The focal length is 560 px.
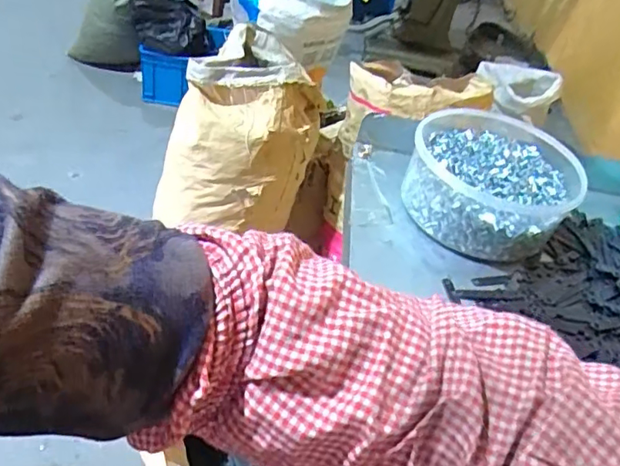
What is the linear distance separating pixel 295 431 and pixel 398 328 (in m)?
0.066

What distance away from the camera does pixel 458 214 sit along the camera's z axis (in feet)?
1.597

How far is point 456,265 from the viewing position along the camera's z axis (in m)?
0.503

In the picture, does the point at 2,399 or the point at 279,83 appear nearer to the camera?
the point at 2,399

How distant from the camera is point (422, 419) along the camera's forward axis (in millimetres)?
250

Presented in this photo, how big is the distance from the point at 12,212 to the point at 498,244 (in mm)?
400

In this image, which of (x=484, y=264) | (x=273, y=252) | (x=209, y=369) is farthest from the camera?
(x=484, y=264)

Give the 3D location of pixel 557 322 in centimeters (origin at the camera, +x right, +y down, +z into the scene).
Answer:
(19.1, 6.9, 45.0)

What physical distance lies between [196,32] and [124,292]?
2.170 metres

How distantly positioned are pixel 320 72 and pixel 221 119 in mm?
572

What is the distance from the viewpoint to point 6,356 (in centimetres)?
18.3

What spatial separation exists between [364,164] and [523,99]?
1.758 metres

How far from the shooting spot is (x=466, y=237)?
0.494m

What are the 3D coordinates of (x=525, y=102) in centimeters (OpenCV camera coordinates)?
(78.7, -47.5, 212.0)

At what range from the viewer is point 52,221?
0.692 feet

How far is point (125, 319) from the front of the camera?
0.211 metres

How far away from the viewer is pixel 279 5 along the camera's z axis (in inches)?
57.24

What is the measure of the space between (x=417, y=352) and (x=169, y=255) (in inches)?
4.71

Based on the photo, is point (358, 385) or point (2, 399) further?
point (358, 385)

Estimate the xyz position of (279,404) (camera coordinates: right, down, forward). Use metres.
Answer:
(-0.014, 0.077, 0.251)

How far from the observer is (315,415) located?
24.9 centimetres

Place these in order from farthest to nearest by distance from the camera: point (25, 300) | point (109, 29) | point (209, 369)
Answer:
point (109, 29)
point (209, 369)
point (25, 300)
